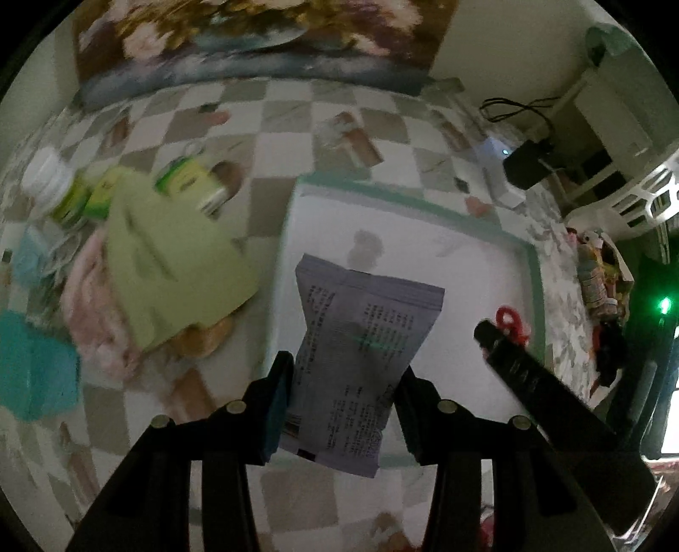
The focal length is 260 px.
Does the spot at 523,187 lie farther from the camera than the spot at 513,147? Answer yes or no.
=> No
Quick one: depth of the spot at 174,417 (cm)? Tell me briefly.
=> Depth: 16.8 cm.
How far are the spot at 424,221 and the spot at 513,147 from each other (cm)? Tell me briefly.
=> Straight line: 35.8 cm.
dist the spot at 174,417 to the spot at 523,187 (cm)? Tell me briefly.
=> About 48.9 cm, straight-line.
Compared with the spot at 276,433, is the spot at 498,241 farther from the camera? Answer yes or no.
=> Yes
Tell me the distance from the viewpoint to the spot at 424,221. Give it in cm. Tell me briefly.
=> 25.7 cm from the camera.
Find the distance between the spot at 399,353 and the camera. Give it in cm. Tell me briefly.
=> About 9.7 cm.
